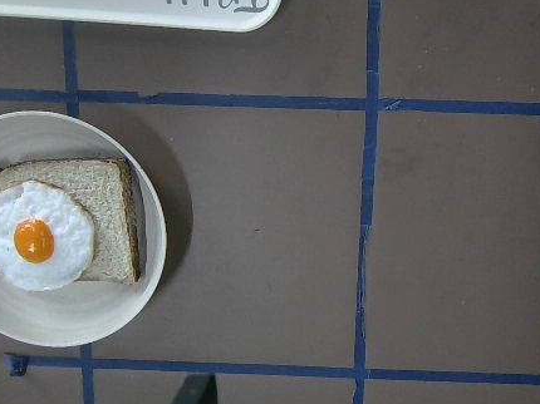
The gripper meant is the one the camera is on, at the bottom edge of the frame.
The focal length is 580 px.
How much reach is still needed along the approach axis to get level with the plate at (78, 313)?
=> 333 mm.
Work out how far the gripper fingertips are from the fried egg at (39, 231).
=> 400 mm.
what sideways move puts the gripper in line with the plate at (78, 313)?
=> Left 245 mm.
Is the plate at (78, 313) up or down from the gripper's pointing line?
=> Down.
